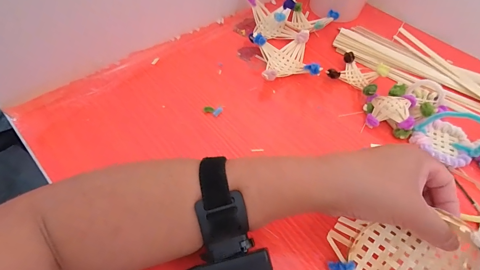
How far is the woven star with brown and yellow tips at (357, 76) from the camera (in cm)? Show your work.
Edges: (325, 72), (389, 68)
Physical size ~ 9.2 cm
Apparent size = sqrt((389 - 325)**2 + (72 - 68)**2) = 64 px
Focal length ~ 280 px
Depth = focal length * physical size / apparent size = 280 * 9.2 / 64 = 40.2 cm
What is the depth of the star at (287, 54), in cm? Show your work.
Edges: (249, 37), (322, 69)
Physical size ~ 11.7 cm
Apparent size = sqrt((322 - 249)**2 + (69 - 37)**2) = 80 px
Depth = focal length * physical size / apparent size = 280 * 11.7 / 80 = 41.0 cm
